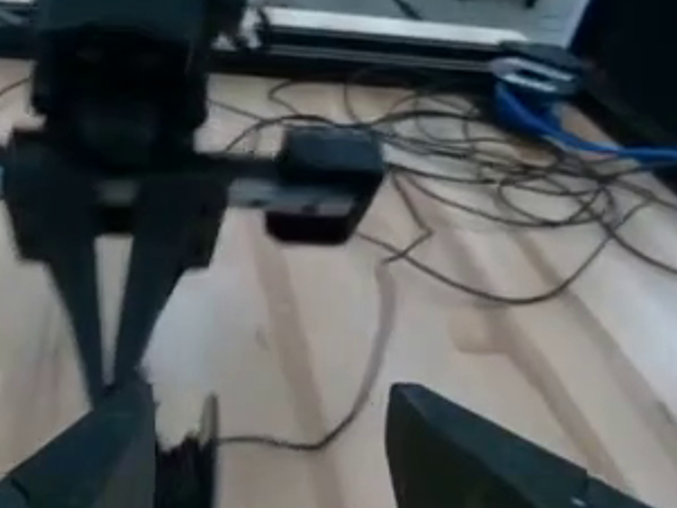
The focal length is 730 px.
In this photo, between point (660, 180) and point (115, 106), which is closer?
point (115, 106)

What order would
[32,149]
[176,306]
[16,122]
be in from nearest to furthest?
1. [32,149]
2. [176,306]
3. [16,122]

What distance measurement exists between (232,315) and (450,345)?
0.10 metres

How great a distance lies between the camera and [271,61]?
0.59m

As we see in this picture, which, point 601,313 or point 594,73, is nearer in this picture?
point 601,313

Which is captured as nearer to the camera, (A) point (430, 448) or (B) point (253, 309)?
(A) point (430, 448)

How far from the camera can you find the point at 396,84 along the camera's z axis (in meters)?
0.62

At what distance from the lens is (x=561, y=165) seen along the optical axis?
55.5 centimetres

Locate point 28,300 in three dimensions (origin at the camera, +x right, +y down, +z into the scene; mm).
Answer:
(-142, 21, 313)

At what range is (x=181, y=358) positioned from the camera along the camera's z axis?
1.003 feet

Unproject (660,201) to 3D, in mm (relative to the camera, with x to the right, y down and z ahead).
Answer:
(211, -34, 535)

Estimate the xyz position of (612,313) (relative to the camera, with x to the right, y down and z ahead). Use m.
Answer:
(0.141, 0.032, 0.412)

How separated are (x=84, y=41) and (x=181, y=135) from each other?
0.155ft

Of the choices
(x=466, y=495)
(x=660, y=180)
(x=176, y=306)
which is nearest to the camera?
(x=466, y=495)

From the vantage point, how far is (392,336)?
353mm

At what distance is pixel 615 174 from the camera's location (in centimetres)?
55.3

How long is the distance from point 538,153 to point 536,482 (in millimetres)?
512

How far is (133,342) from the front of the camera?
0.701ft

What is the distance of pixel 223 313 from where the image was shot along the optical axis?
1.110 ft

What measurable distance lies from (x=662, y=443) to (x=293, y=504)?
171 mm

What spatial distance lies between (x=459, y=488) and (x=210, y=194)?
0.17 meters

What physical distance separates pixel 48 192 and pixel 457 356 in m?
0.21

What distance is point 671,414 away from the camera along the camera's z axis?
352mm
